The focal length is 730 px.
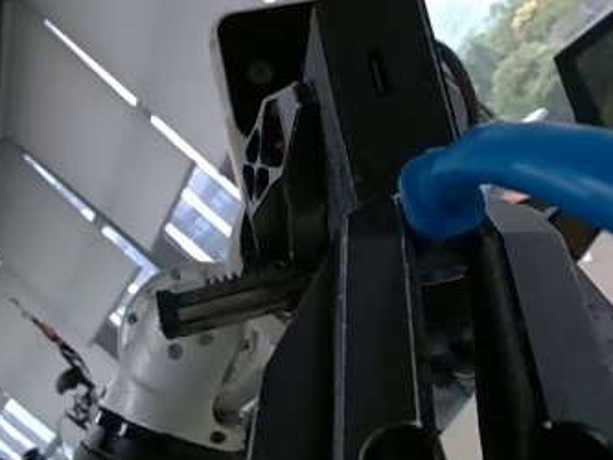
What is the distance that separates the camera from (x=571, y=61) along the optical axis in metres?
0.972

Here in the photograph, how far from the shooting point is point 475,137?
6.4 centimetres

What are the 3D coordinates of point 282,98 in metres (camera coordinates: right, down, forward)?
(-0.005, -0.028, 0.156)

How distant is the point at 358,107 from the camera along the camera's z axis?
12.8 cm

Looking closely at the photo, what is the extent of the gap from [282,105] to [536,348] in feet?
0.334

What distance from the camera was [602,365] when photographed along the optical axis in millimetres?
64

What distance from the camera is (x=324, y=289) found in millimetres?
77

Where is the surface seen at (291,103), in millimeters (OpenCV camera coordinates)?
(-3, -26, 148)

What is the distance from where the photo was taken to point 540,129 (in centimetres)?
6.0

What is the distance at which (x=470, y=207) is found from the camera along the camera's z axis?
7.4 centimetres

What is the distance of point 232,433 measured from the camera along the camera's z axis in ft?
0.888

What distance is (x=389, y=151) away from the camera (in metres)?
0.125

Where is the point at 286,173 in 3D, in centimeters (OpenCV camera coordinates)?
(-0.4, -1.2, 15.5)
